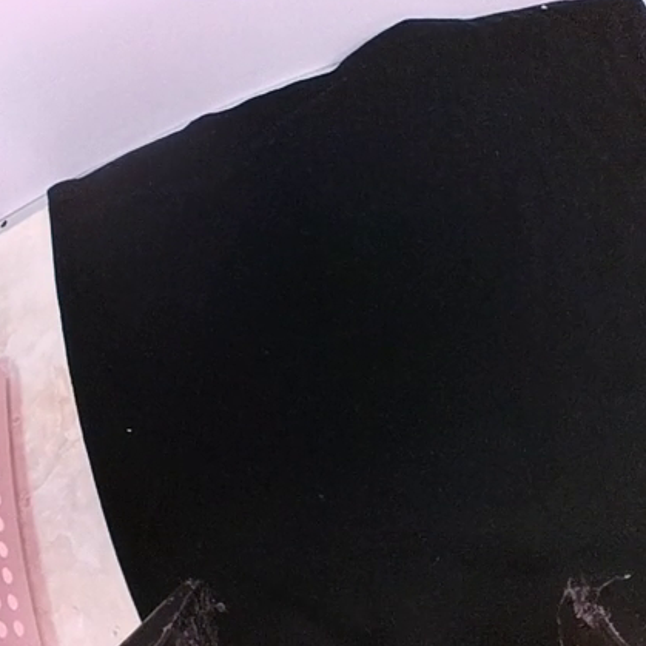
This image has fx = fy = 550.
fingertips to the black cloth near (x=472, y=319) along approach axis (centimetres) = 20
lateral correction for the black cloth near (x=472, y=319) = right
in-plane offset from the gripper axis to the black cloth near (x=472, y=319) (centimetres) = right 5, then down 3
